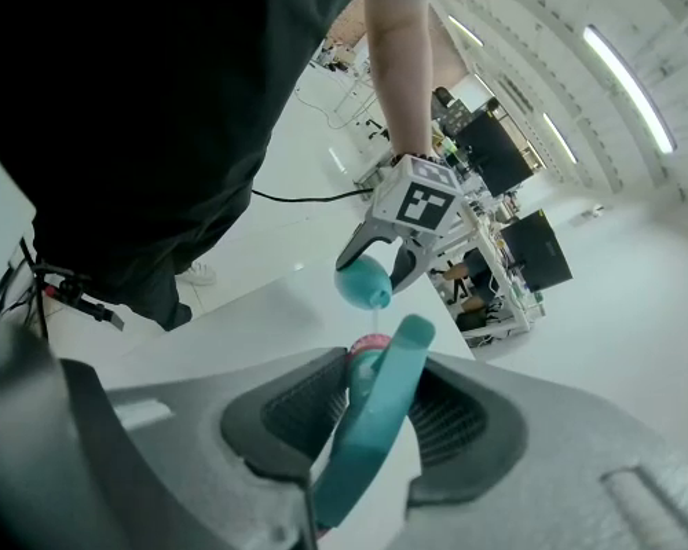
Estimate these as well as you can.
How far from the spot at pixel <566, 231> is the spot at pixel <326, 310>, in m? It comes to 2.865m.
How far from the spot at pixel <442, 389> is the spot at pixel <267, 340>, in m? It comes to 0.293m.
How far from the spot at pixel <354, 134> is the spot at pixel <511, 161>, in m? It comes to 1.664m.
